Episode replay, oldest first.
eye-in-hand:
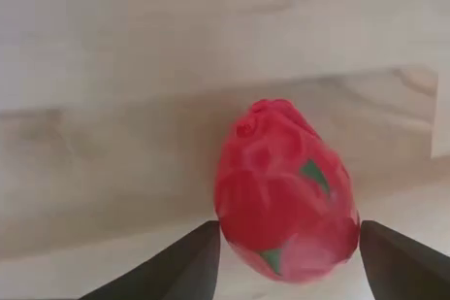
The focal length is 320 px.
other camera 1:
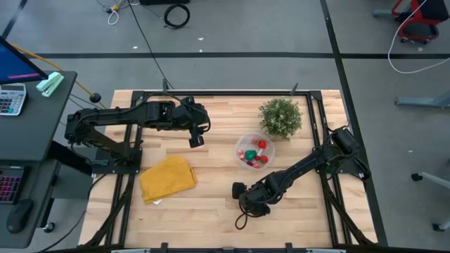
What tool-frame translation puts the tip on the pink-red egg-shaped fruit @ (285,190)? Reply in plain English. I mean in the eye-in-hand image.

It's 5 mm left, 19 mm up and 8 mm back.

